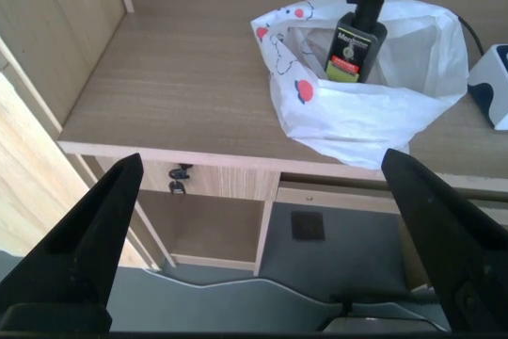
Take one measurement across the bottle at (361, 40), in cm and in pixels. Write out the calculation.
True size ≈ 6.2 cm
Edge pixels: (335, 34), (380, 46)
Size in the image = √((380 − 335)² + (46 − 34)²) = 47 px
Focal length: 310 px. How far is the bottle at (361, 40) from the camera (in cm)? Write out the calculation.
Depth = focal length × true size / size in the image = 310 × 6.2 / 47 = 40.9 cm
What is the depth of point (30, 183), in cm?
55.3
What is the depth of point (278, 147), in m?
0.42
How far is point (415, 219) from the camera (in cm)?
10.8
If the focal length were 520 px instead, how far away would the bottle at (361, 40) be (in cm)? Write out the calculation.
Depth = focal length × true size / size in the image = 520 × 6.2 / 47 = 68.6 cm
